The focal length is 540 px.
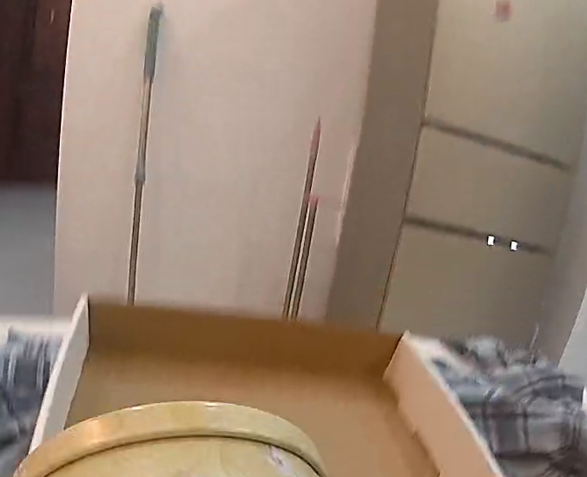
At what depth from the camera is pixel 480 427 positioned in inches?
14.31

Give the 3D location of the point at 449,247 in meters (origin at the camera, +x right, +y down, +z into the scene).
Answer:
(0.413, 0.008, 1.379)

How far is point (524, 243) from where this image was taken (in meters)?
1.42

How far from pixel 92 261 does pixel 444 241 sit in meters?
1.08

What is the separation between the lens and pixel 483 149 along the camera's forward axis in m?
1.32

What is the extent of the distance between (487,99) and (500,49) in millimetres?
144

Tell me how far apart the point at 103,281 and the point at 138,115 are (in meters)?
0.56

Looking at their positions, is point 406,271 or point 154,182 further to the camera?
point 154,182

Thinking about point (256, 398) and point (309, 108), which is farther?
point (309, 108)

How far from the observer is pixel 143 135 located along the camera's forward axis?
1.58 metres

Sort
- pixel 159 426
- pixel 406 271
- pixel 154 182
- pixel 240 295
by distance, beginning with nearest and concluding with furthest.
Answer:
pixel 159 426 < pixel 406 271 < pixel 154 182 < pixel 240 295

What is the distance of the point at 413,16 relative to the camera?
4.428ft

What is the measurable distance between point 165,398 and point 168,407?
246mm

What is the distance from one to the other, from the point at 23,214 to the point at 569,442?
356.2 cm

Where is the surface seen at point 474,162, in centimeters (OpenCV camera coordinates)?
(47.0, -21.3, 132.7)

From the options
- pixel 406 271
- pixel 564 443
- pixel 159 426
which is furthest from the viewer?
pixel 406 271

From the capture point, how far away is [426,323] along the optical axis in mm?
1433

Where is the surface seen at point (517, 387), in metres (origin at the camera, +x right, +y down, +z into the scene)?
(0.200, 0.116, 0.425)

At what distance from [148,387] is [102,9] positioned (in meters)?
1.49

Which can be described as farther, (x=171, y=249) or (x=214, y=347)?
(x=171, y=249)

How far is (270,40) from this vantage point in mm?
1610

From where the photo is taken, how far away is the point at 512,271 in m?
1.44

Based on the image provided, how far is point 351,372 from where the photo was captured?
397mm
